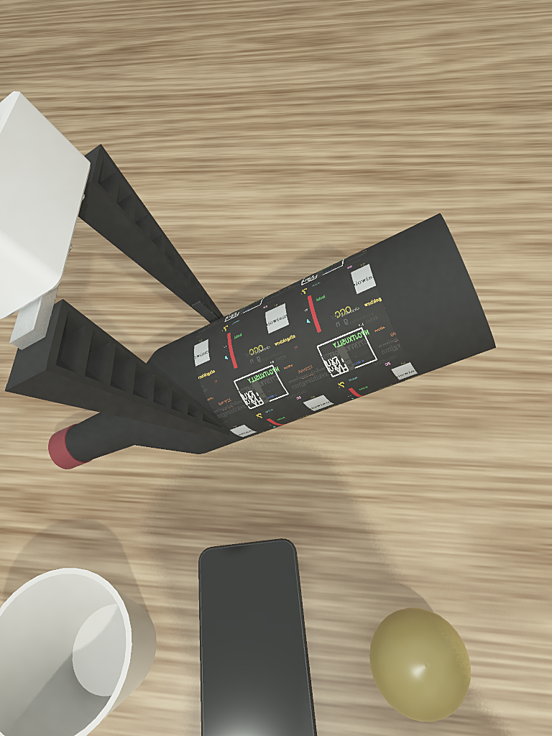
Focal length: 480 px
Does the camera see the cup at pixel (x=70, y=653) from a shorter distance than the bottle at pixel (x=310, y=346)? (Y/N) -> N.
Less than 500 mm from the camera: is that where pixel (x=461, y=691) is? (Y/N) -> Y.
If I'm looking through this camera, how far away is the ball at pixel (x=420, y=664)? Reply in plain English. -> The camera is 257 mm from the ball at pixel (x=420, y=664).
depth from camera for pixel (x=3, y=225)
Reply in plain English. -> About 163 mm from the camera.
From this vantage point, how far off is pixel (x=377, y=124)? Reply in plain English. -> I'd estimate 553 mm.
Along the viewing direction, how far away is pixel (x=134, y=645)? Reply in plain English. -> Somewhere near 259 mm.
What's the distance from my viewpoint to pixel (x=279, y=639)? Reply in plain English. -> I'd estimate 311 mm.
Depth to pixel (x=453, y=313), please. Reply in plain English. -> Depth: 224 mm.
